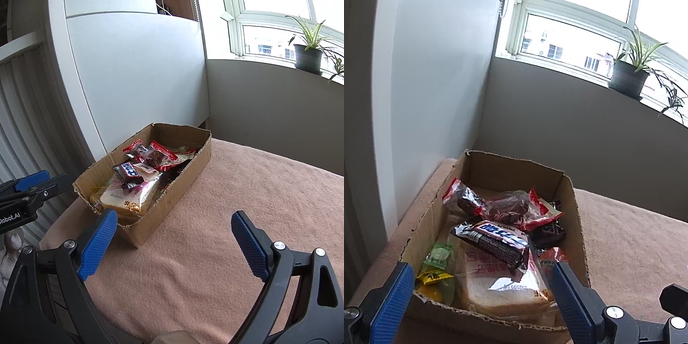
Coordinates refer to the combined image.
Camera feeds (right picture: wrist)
**Question:** Could you estimate how far the cardboard box seen at (487, 326) is from the camera?
**Answer:** 5.9 in

**Question:** camera to the dark wrapper seen at (549, 232) distance pls
**Answer:** 11.8 in

**Question:** Of the potted plant seen at (629, 78) and the spot at pixel (515, 21), which sits deeper in the scene?
**Answer:** the spot at pixel (515, 21)

**Question:** dist the potted plant seen at (629, 78) to the spot at pixel (423, 271)?
**Answer:** 33.8 in

**Question:** how far away is the spot at pixel (615, 295) from the camera in this shot
**Answer:** 10.2 in

